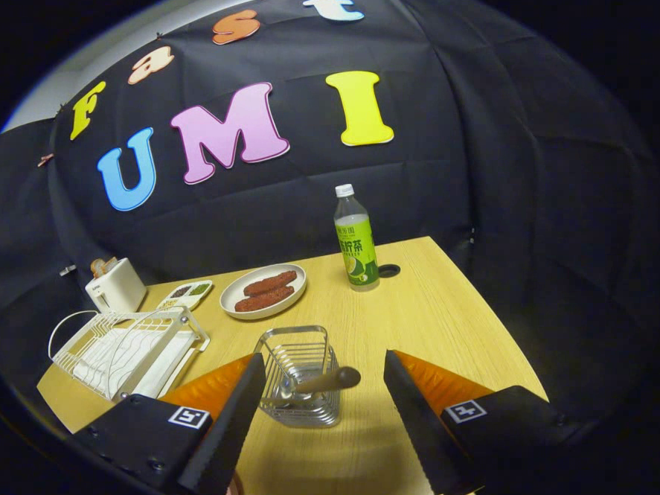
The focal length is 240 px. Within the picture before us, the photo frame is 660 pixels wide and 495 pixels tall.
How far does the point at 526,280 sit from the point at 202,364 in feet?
2.750

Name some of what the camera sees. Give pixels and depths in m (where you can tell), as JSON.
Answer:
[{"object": "white toaster", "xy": [114, 285]}, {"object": "white wire dish rack", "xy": [126, 346]}, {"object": "wooden table", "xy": [431, 316], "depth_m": 0.327}, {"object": "green-labelled bottle", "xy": [356, 242], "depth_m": 0.403}, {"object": "spoon", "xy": [325, 382]}, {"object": "small divided dish", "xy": [187, 292], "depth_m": 0.594}]

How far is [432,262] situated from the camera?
1.554 feet

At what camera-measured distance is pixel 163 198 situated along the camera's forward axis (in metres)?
0.669

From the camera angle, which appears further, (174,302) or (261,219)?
(261,219)

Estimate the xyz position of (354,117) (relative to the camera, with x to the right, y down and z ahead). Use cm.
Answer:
(7.2, -43.2, 61.2)

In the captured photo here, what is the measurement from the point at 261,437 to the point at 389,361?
20.9 cm

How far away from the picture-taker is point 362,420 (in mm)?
191

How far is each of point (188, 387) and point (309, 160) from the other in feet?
2.218

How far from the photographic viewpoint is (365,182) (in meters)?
0.683

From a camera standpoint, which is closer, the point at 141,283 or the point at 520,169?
the point at 520,169

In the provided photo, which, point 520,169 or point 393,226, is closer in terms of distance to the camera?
point 520,169

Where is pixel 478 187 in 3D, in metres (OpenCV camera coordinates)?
(0.479, -0.229, 0.660)

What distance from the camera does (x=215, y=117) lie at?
1.935 feet

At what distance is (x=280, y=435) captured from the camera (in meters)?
0.185

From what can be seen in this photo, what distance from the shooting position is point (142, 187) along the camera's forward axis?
64.7 cm

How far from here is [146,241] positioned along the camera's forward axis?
72.0 centimetres

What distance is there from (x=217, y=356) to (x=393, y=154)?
71.8cm
